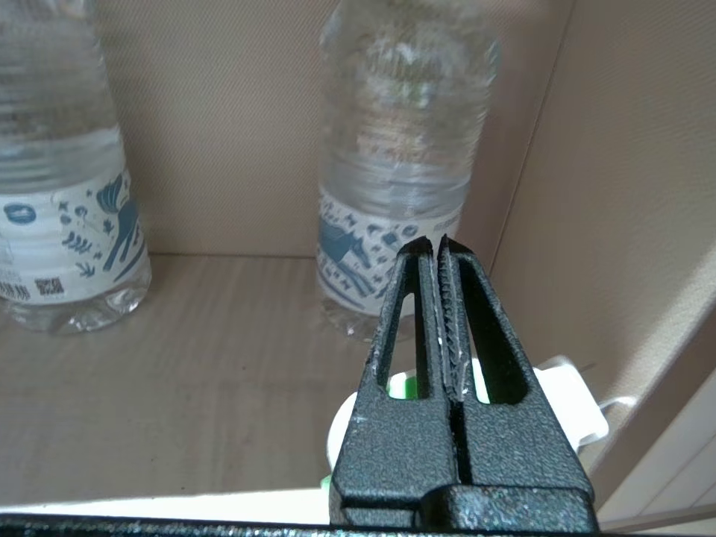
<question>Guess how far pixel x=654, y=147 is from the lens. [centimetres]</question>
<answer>15</answer>
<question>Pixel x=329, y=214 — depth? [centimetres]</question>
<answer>22</answer>
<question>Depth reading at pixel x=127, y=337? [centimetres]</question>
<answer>25</answer>
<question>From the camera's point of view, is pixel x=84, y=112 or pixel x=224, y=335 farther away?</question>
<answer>pixel x=224, y=335</answer>
